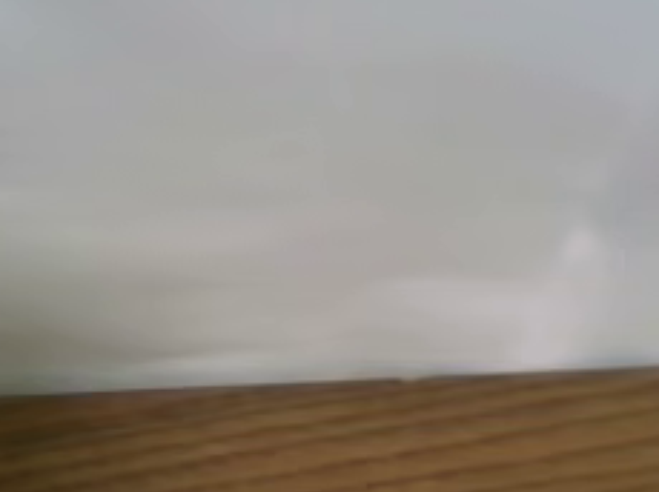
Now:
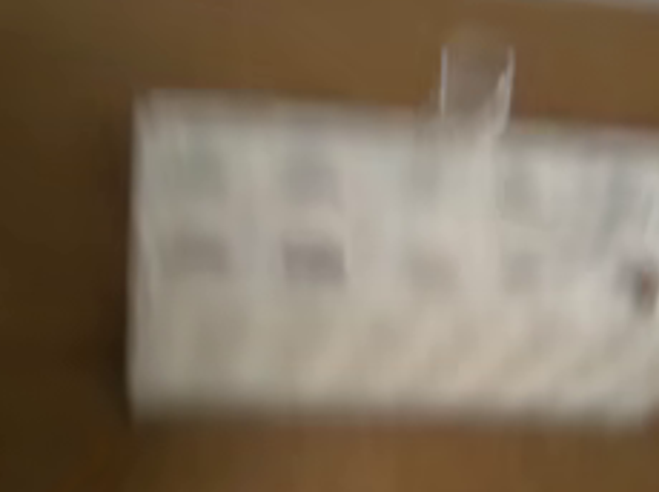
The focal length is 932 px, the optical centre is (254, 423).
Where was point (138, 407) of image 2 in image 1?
out of view
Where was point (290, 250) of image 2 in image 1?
out of view
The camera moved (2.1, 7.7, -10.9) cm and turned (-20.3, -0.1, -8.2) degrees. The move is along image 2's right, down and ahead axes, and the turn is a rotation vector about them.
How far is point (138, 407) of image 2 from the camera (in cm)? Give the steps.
Match in image 1: out of view, so can't triangulate
Depth ≈ 31.4 cm
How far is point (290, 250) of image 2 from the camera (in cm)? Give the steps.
Match in image 1: out of view, so can't triangulate
Depth ≈ 23.8 cm
